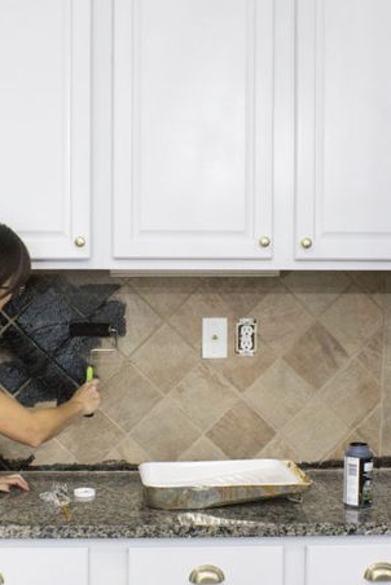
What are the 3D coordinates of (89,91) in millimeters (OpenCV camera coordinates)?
(-271, -515, 2403)

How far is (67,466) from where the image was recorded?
275 cm

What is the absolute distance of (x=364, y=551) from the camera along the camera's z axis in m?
2.27

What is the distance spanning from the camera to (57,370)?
2752 mm

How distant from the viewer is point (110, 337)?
9.09ft

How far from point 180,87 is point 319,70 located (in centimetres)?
36

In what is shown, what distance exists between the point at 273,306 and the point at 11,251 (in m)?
0.90

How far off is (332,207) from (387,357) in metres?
0.61

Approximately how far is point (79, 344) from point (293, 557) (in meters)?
0.92

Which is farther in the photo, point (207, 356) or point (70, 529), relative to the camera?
point (207, 356)

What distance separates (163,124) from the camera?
2.42 meters

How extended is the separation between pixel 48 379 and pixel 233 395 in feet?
1.83

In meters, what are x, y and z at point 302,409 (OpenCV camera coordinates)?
(0.33, 0.36, 2.81)

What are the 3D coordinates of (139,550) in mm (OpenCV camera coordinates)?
(-137, 629, 2227)

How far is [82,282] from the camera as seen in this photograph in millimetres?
2768

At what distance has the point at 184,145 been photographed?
95.4 inches

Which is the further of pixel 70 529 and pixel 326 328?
pixel 326 328

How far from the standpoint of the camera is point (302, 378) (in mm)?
2815

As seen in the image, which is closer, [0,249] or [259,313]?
[0,249]

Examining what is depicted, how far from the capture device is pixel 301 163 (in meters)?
2.44

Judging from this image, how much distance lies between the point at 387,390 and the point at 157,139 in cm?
106
